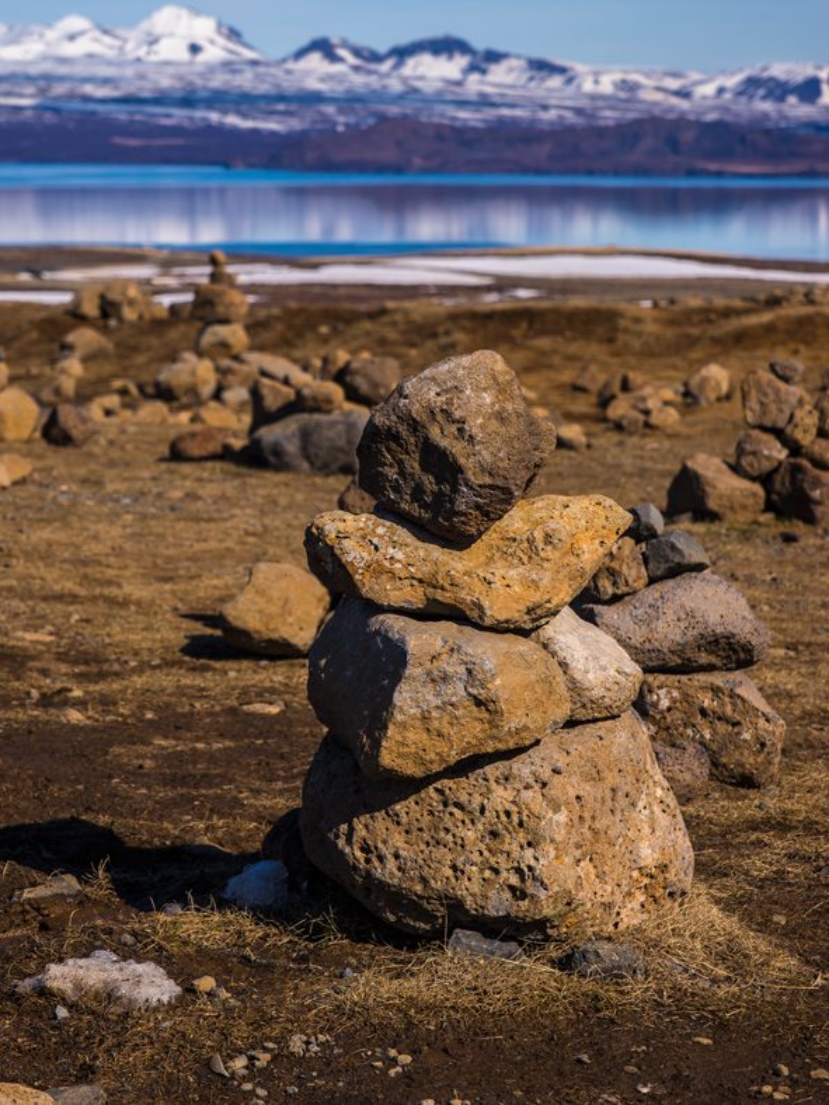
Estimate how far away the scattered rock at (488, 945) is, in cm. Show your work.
Edges: (447, 941), (523, 953)
Physical span ≈ 35.2 cm
Span in the image = √((523 − 447)² + (953 − 941)²) = 77 px
Focal length ≈ 1650 px
Depth = focal length × physical span ÷ span in the image = 1650 × 35.2 ÷ 77 = 754.3 cm
